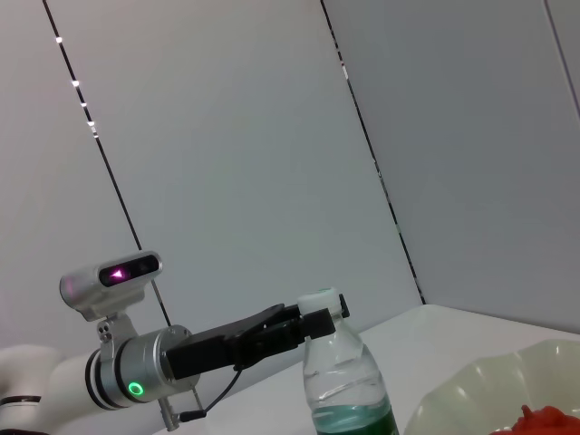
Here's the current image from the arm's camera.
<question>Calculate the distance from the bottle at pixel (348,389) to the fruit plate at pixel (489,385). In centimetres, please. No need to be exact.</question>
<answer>About 19 cm</answer>
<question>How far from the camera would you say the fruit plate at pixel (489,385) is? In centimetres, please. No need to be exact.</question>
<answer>About 51 cm</answer>
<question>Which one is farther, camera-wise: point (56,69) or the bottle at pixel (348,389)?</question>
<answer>Point (56,69)</answer>
